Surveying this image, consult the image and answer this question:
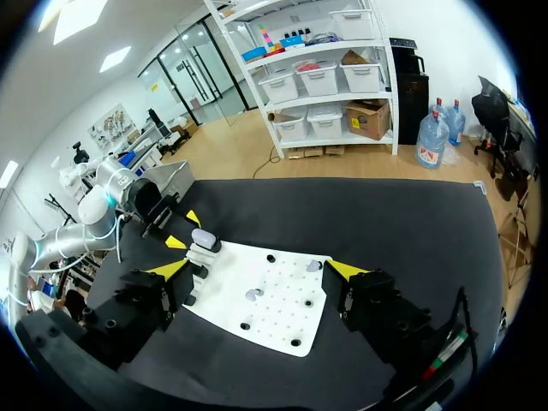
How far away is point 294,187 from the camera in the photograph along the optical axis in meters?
0.398

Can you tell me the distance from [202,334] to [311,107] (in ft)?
5.874

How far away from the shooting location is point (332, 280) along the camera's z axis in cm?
8.7

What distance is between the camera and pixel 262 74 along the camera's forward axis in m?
2.064

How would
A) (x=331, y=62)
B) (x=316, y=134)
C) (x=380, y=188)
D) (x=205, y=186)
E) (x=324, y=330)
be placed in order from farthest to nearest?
1. (x=316, y=134)
2. (x=331, y=62)
3. (x=205, y=186)
4. (x=380, y=188)
5. (x=324, y=330)

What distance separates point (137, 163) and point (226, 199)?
4.842 feet

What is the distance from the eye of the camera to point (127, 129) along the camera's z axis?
3.182 metres

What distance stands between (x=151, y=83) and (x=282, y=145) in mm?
4163

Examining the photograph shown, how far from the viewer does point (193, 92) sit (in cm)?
334.3

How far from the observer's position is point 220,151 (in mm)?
2506

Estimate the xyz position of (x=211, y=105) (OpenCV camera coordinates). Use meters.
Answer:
(-1.141, -2.089, 3.538)

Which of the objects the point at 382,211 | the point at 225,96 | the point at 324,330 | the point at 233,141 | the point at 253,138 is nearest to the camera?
the point at 324,330

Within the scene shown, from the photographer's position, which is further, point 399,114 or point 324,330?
point 399,114

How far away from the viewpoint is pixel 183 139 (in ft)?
11.513

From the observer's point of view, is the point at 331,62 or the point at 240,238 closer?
the point at 240,238

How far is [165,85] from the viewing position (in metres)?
3.258

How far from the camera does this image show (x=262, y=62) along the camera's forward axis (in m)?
1.102

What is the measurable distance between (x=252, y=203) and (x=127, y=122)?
4.628m

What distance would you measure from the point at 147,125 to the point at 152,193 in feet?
14.305

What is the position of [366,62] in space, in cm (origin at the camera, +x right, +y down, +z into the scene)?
(79.5, -104.9, 91.5)

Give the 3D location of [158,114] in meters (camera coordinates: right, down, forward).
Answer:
(-2.838, -2.321, 3.940)

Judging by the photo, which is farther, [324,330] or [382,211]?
[382,211]

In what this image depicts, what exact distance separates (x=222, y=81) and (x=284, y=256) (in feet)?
12.395
